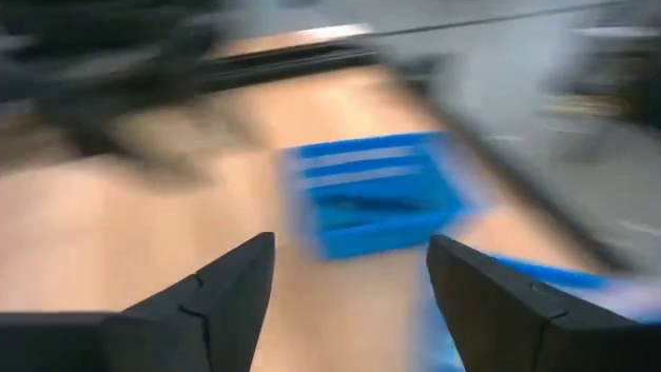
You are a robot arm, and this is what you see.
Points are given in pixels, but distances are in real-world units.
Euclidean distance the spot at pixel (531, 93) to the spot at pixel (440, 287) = 262 cm
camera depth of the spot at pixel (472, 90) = 229 cm
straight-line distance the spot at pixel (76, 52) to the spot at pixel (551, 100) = 261 cm
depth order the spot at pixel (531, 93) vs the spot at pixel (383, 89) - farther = The spot at pixel (531, 93)
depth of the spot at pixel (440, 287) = 10 cm
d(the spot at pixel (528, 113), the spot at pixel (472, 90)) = 38 cm
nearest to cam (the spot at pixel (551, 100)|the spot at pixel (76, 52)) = The spot at pixel (76, 52)
